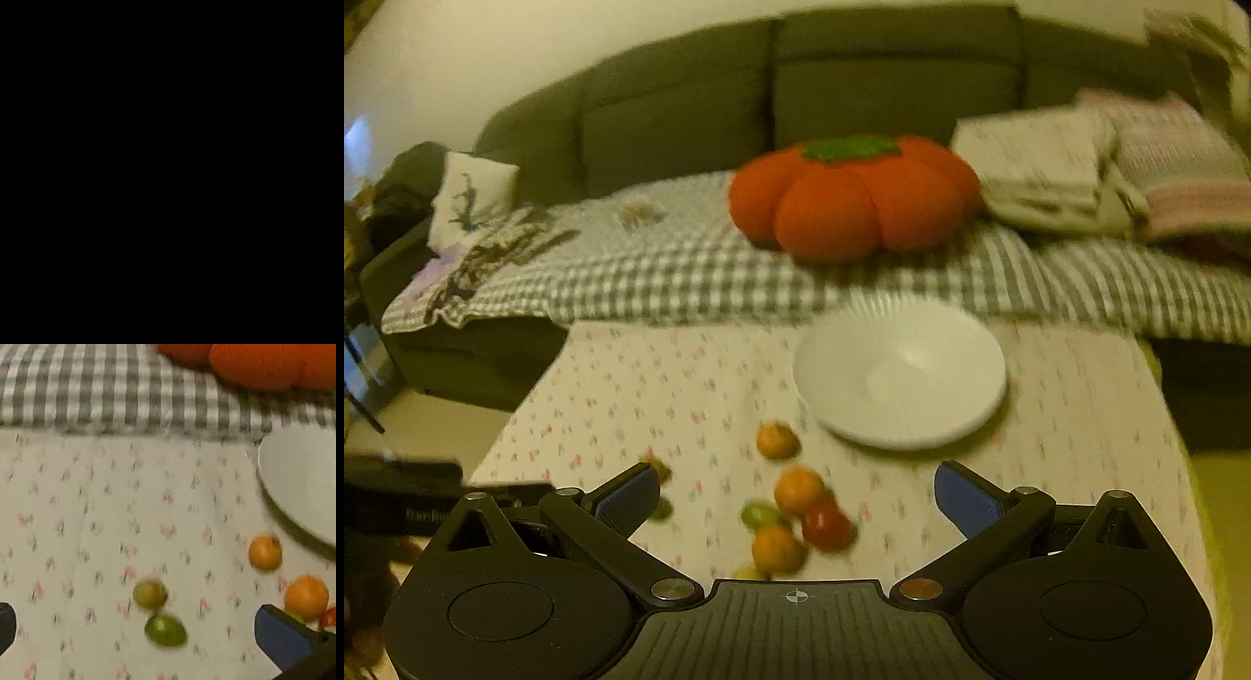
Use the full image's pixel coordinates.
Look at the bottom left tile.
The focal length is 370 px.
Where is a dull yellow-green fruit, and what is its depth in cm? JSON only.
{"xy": [150, 594], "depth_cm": 31.1}
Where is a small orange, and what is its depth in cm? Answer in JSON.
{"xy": [265, 553], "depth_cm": 33.9}
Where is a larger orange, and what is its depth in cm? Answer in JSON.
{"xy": [306, 597], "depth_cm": 30.0}
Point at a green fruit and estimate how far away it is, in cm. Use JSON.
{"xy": [165, 631], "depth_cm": 28.8}
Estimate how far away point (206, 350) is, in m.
0.442
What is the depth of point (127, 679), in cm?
27.7
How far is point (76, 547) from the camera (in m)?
0.361
